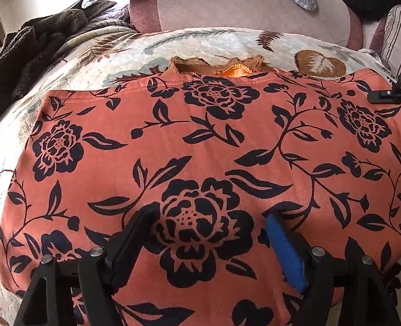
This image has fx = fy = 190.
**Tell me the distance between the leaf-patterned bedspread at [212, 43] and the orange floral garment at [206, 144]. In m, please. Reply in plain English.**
0.276 meters

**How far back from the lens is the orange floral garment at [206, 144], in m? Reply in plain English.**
I'd say 0.149 meters.

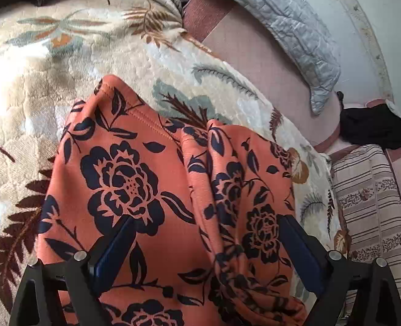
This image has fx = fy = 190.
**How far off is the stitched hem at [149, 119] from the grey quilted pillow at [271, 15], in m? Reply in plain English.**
I get 0.408 meters.

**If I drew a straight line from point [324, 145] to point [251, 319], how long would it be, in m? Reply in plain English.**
My estimate is 0.805 meters.

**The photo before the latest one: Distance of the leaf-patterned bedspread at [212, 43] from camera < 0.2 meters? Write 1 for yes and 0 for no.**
0

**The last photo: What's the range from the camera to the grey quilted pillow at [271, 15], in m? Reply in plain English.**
Somewhere near 0.324 meters.

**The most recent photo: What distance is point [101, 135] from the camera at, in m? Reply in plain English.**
0.134 meters or so.

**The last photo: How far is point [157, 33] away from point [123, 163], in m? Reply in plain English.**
Just about 0.295 meters.

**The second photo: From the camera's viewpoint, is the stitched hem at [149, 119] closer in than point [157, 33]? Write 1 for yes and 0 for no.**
1

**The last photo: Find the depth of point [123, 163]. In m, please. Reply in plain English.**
About 0.143 meters.

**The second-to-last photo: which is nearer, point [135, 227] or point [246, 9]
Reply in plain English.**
Pretty sure it's point [135, 227].

